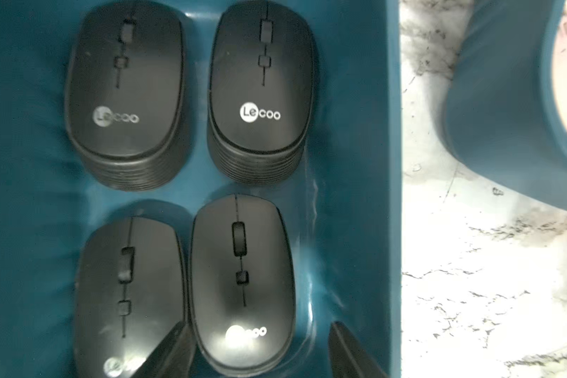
The smooth black oval mouse at column 124, row 95: how do the jaws need to move on all three axes to get there?
(a) left 66 mm, down 82 mm and forward 57 mm (b) right 66 mm, up 82 mm and forward 57 mm (c) left 66 mm, up 82 mm and forward 57 mm (d) right 66 mm, down 82 mm and forward 57 mm
Answer: c
